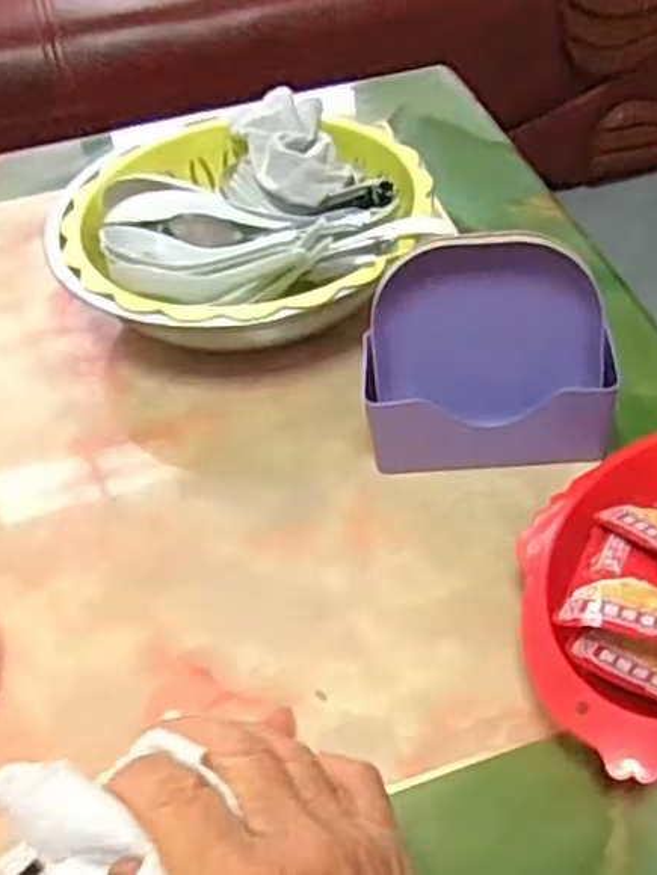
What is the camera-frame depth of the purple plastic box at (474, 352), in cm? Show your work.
Edges: (362, 352), (614, 354)
True size parallel to the image plane ≈ 14.4 cm
Apparent size = √((614 - 362)² + (354 - 352)²) = 252 px
Focal length ≈ 960 px
Depth = focal length · true size / apparent size = 960 · 14.4 / 252 = 54.9 cm
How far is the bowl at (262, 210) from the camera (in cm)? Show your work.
Edges: (68, 291), (420, 156)
True size parallel to the image plane ≈ 26.6 cm
Apparent size = √((420 - 68)² + (291 - 156)²) = 377 px
Depth = focal length · true size / apparent size = 960 · 26.6 / 377 = 67.7 cm
